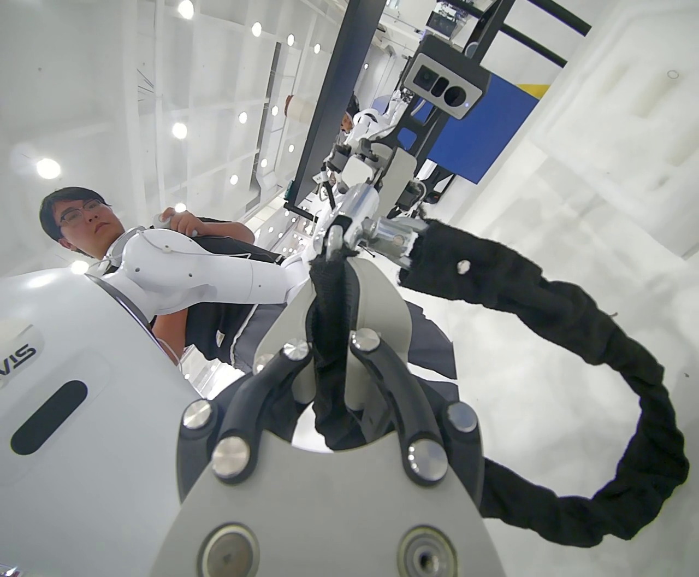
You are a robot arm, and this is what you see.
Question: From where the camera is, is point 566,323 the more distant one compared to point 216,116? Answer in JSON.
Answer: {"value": false}

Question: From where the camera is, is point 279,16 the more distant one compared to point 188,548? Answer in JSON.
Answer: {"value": true}

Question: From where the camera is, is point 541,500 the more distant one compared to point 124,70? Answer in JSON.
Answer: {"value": false}

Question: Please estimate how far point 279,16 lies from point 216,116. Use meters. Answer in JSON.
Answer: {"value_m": 2.17}

